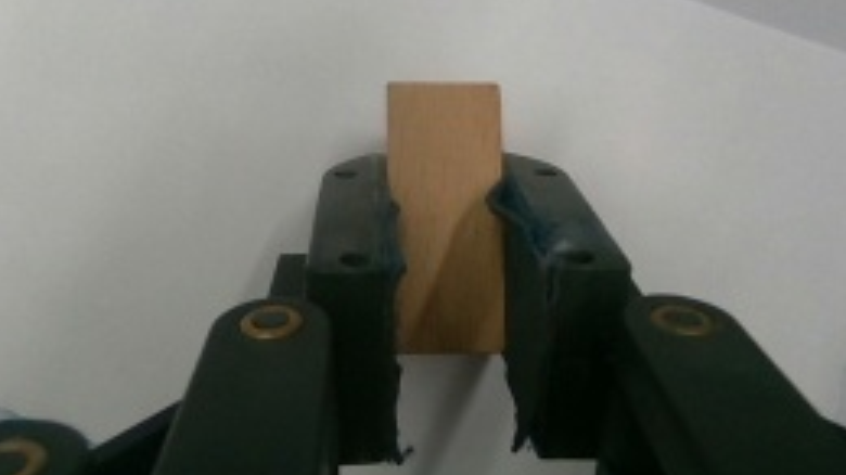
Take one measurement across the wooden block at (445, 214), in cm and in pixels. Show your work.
Physical size: about 3.7 cm
Edges: (443, 85), (448, 352)
Size in pixels = sqrt((448 - 443)^2 + (352 - 85)^2) = 267 px
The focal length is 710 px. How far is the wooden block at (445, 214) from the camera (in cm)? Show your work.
Distance from the camera = focal length * physical size / size in pixels = 710 * 3.7 / 267 = 9.8 cm
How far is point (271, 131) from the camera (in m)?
0.113
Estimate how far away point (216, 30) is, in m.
0.114
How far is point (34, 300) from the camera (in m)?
0.110
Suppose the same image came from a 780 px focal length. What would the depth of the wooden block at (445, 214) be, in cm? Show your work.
Distance from the camera = focal length * physical size / size in pixels = 780 * 3.7 / 267 = 10.8 cm
